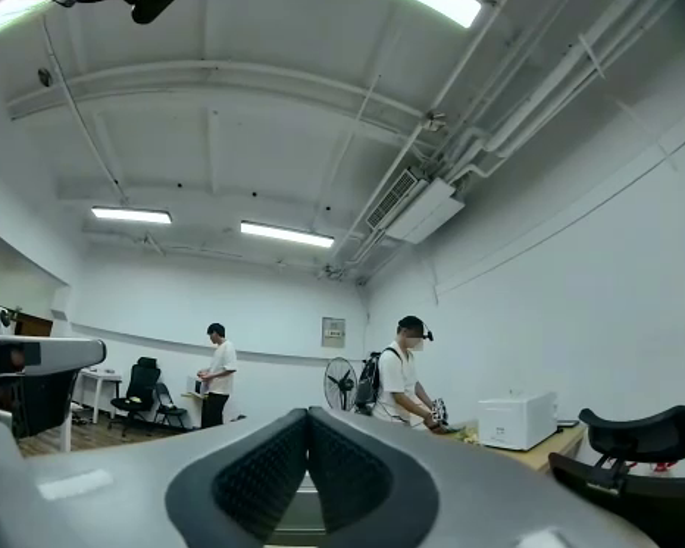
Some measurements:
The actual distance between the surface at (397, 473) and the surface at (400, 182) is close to 2.47 m.
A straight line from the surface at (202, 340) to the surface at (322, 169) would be 3.23 m long.
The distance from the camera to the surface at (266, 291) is 3.86 m.
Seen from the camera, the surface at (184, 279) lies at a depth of 3.34 m.
